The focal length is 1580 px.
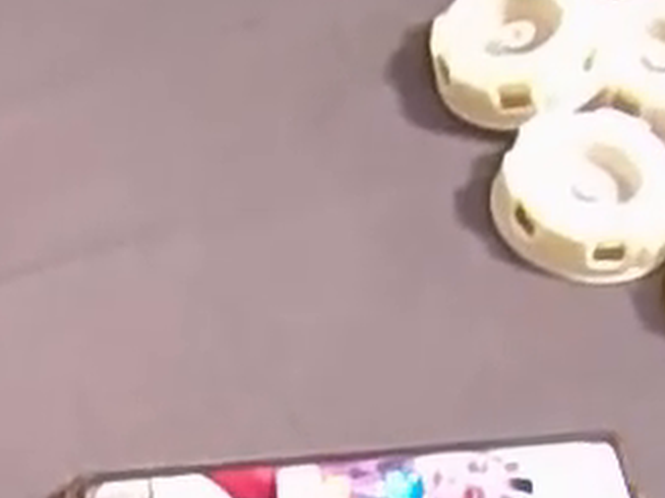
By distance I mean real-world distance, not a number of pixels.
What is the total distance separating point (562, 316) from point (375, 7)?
15.6cm

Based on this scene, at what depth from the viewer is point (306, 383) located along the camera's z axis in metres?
0.481

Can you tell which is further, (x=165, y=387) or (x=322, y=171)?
(x=322, y=171)

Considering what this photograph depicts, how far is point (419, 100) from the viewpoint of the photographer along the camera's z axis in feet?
1.872

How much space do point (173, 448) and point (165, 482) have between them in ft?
0.043

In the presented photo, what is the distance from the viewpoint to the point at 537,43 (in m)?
0.560

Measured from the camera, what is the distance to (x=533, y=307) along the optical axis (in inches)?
20.46

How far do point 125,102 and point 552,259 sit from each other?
16.5cm

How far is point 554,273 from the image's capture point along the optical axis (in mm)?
526

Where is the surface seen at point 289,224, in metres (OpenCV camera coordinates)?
(-0.014, -0.008, 0.527)

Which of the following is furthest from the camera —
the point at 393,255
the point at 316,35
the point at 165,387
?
the point at 316,35

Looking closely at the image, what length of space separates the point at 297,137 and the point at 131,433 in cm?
14.0

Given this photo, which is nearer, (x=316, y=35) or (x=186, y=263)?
(x=186, y=263)

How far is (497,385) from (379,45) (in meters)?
0.156

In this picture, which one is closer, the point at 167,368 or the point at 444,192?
the point at 167,368

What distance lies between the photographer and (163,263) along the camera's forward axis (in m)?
0.516

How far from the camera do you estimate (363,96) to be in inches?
22.49

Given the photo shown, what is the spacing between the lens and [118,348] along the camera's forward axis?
0.485 meters

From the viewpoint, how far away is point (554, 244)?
52.3 centimetres

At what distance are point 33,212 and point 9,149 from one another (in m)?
0.033

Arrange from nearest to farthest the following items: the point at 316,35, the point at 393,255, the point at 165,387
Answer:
the point at 165,387 < the point at 393,255 < the point at 316,35

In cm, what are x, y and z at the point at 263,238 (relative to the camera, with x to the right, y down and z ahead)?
(-2.3, -0.3, 52.2)

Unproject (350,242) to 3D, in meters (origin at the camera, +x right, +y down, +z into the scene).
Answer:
(0.006, -0.002, 0.525)
